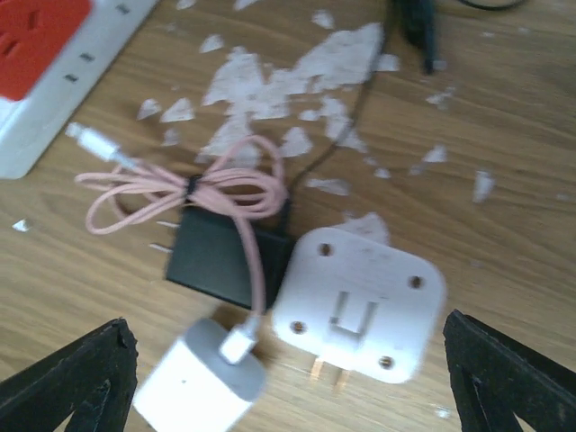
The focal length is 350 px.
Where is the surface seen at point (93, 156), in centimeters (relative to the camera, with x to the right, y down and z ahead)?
(-10.5, -3.3, 18.7)

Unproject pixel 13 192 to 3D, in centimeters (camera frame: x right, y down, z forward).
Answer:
(-15.4, -1.4, 19.4)

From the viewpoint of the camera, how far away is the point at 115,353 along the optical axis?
0.085 meters

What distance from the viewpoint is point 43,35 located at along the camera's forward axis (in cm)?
14.6

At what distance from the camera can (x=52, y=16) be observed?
0.473 feet

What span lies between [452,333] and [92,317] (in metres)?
0.177

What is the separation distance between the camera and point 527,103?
155 millimetres

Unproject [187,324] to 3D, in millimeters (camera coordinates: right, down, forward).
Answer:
(-51, 54, 177)

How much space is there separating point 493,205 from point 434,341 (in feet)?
0.219

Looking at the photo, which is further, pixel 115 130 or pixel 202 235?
pixel 115 130

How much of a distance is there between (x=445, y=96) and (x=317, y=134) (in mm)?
61

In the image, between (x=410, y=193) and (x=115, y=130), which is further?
(x=115, y=130)

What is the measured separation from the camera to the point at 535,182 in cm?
15.4

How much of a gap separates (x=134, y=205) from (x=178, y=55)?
8.1 centimetres

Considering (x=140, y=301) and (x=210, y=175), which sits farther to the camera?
(x=140, y=301)

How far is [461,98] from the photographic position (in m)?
0.159

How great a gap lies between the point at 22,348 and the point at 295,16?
228 mm

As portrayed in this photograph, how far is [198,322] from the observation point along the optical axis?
160 mm

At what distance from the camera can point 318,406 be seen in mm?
167

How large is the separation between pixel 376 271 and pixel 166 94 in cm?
13.6

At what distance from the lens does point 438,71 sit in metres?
0.161
